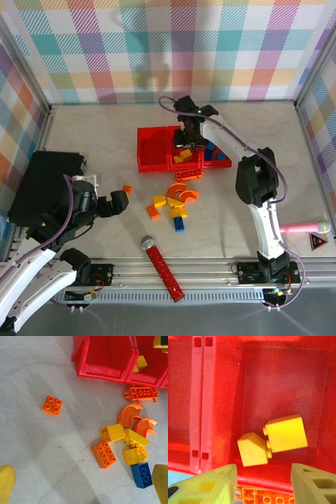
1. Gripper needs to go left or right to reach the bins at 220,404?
Left.
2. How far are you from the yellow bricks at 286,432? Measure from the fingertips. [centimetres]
6.3 cm.
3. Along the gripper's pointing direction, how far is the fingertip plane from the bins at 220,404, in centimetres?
4.6 cm.
